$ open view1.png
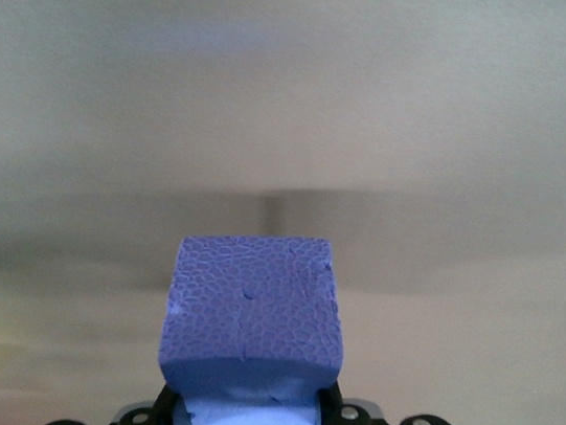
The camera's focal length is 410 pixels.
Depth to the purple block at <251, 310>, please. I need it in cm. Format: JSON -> {"answer_cm": 13.2}
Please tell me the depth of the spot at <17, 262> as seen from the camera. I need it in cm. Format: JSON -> {"answer_cm": 23.9}
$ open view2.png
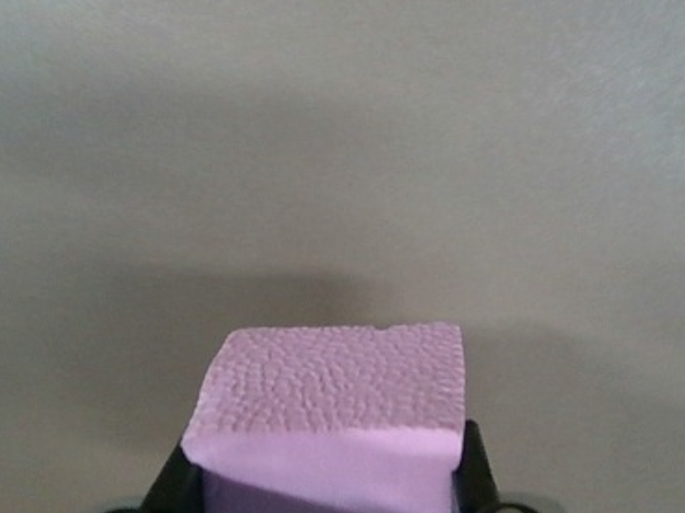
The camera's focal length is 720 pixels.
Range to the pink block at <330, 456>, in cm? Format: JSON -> {"answer_cm": 13.7}
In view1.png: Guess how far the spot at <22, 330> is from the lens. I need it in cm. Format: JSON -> {"answer_cm": 27.9}
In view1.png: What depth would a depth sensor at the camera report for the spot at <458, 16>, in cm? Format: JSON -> {"answer_cm": 15.4}
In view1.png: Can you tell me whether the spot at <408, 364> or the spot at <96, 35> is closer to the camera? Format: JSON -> {"answer": "spot at <96, 35>"}
